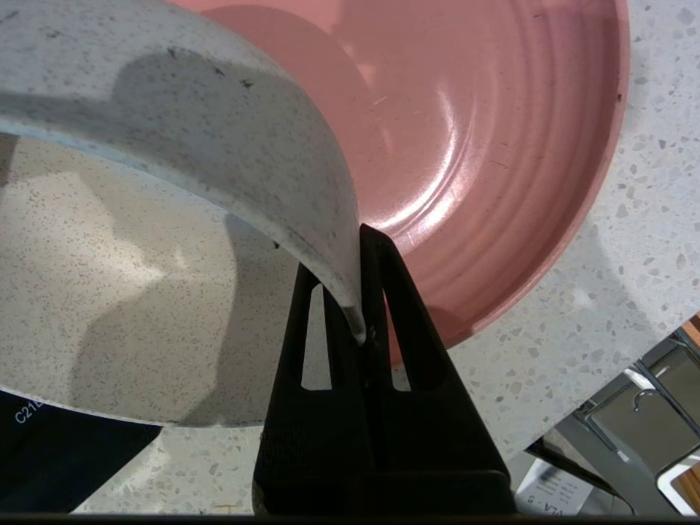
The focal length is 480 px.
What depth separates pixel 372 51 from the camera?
0.604 ft

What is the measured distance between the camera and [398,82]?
18.5 cm

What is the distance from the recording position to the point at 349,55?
0.607 ft

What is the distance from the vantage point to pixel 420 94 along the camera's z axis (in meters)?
0.183

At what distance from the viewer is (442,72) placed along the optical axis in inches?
7.11

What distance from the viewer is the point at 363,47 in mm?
184

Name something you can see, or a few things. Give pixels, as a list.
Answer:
- bowl (58, 277)
- plate (480, 146)
